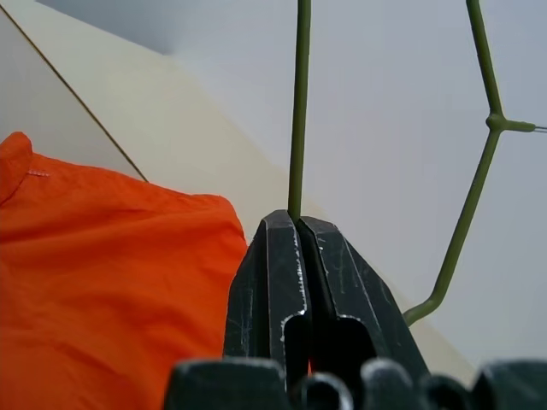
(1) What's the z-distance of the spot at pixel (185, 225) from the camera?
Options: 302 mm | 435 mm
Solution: 302 mm
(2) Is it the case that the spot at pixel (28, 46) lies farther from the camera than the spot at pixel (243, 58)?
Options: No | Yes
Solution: No
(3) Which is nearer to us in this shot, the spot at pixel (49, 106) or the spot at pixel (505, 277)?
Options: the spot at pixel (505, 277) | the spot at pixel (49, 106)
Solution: the spot at pixel (49, 106)
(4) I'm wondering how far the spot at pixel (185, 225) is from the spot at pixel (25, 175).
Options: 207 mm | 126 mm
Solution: 126 mm
